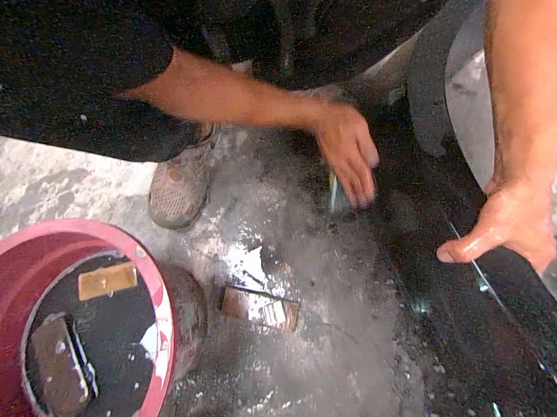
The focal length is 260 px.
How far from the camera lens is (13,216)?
0.579m

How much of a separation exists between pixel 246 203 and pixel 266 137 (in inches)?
5.83

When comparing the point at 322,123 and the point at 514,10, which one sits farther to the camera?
the point at 322,123

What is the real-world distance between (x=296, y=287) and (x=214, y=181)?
0.886 ft

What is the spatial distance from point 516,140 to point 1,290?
2.070 ft

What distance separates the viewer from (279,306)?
17.67 inches

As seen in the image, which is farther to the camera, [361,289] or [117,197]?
[117,197]

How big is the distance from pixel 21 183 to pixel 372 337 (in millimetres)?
822

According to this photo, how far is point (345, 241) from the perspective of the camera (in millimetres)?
490

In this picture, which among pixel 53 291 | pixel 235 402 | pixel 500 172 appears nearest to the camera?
pixel 500 172

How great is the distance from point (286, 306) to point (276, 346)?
7.2 centimetres

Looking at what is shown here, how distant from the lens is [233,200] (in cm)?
53.9

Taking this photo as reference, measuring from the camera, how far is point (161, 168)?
0.515 m

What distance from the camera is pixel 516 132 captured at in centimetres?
25.6

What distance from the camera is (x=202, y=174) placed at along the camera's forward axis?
52.6 centimetres

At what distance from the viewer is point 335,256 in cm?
48.9

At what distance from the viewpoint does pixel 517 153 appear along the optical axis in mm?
257

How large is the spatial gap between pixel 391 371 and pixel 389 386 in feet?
0.072

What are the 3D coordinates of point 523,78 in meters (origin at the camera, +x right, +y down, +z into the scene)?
(0.226, -0.120, 0.244)

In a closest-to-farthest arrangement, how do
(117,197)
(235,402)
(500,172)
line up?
(500,172) < (235,402) < (117,197)

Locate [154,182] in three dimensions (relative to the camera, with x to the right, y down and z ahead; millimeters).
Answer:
(-242, -51, 517)

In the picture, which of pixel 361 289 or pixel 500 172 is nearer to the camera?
pixel 500 172

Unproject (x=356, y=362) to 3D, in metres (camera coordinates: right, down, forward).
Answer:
(0.131, 0.258, 0.442)
